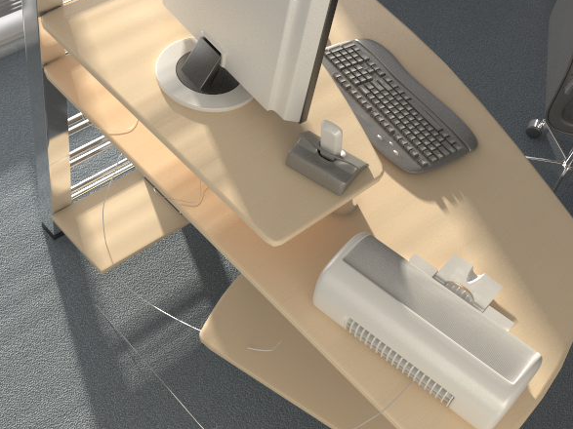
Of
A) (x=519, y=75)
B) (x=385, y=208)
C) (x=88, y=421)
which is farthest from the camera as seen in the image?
(x=519, y=75)

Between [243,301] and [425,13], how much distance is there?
6.35 feet

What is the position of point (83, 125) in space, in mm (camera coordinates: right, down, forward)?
(-588, -259, 2479)

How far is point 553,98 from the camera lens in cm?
265

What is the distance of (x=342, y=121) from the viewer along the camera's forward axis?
1969 mm

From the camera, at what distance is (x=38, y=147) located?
243 centimetres

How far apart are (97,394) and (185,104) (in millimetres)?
951

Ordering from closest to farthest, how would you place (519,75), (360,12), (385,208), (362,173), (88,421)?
(362,173)
(385,208)
(88,421)
(360,12)
(519,75)

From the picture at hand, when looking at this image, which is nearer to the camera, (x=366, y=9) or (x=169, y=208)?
(x=366, y=9)

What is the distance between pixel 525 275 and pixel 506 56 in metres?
1.91

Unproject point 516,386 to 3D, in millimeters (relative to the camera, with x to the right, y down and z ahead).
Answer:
(419, 315, 1608)

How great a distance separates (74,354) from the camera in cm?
247

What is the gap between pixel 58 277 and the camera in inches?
103

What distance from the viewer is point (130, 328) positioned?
255 centimetres

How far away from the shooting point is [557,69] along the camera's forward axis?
267 cm

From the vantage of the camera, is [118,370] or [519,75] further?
[519,75]

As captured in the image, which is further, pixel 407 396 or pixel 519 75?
pixel 519 75

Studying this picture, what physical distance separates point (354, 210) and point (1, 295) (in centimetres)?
117

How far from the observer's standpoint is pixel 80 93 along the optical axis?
2.11 metres

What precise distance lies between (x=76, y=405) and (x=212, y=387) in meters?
0.39

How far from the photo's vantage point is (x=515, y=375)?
1627 mm

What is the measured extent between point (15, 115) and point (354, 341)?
1.76m

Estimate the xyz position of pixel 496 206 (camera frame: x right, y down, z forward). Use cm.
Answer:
(50, -2, 210)
